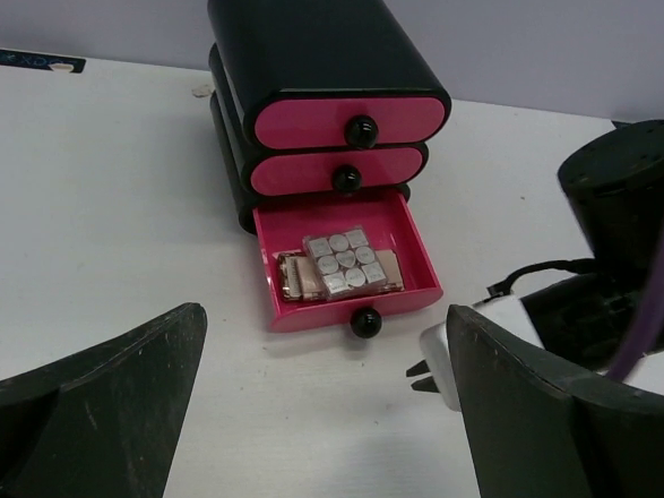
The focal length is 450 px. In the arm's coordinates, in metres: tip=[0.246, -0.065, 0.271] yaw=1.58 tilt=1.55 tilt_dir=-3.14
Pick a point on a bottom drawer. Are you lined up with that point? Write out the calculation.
Bottom drawer: pixel (283, 311)
Spot straight below the gripper: (258, 482)
Error right in the image ~ 0.005 m
Error up in the image ~ 0.146 m
Image right, in the arm's axes = (cos(yaw), sin(yaw)) = (cos(1.58), sin(1.58)) = (-0.009, 1.000)
Image up, in the arm's axes = (-sin(yaw), cos(yaw)) = (-1.000, -0.009)
Move = error right * image right + error up * image up = 0.005 * (-0.009, 1.000) + 0.146 * (-1.000, -0.009) = (-0.146, 0.004) m
Target = tip + move = (0.246, -0.065) + (-0.146, 0.004) = (0.100, -0.061) m
Distance to move = sqrt((-0.146)**2 + 0.004**2) = 0.146 m
Lined up (within 0.02 m)? 0.146 >= 0.02, so no
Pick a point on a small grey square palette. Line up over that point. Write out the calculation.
Small grey square palette: pixel (346, 264)
Spot straight below the gripper: (258, 482)
Error right in the image ~ 0.059 m
Error up in the image ~ 0.188 m
Image right, in the arm's axes = (cos(yaw), sin(yaw)) = (cos(1.58), sin(1.58)) = (-0.009, 1.000)
Image up, in the arm's axes = (-sin(yaw), cos(yaw)) = (-1.000, -0.009)
Move = error right * image right + error up * image up = 0.059 * (-0.009, 1.000) + 0.188 * (-1.000, -0.009) = (-0.189, 0.057) m
Target = tip + move = (0.246, -0.065) + (-0.189, 0.057) = (0.057, -0.008) m
Distance to move = sqrt((-0.189)**2 + 0.057**2) = 0.197 m
Lined up before the move (within 0.02 m)? 0.197 >= 0.02, so no
